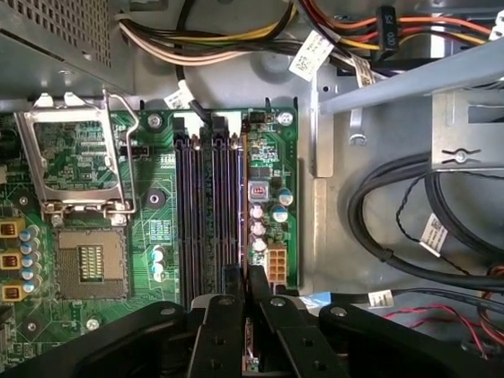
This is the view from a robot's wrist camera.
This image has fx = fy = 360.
What's the camera's distance to the empty processor socket? Reply in plain English.
The depth is 20.3cm.
Does a 6cm opening suffice to grasp the empty processor socket across its width? True or false?
True
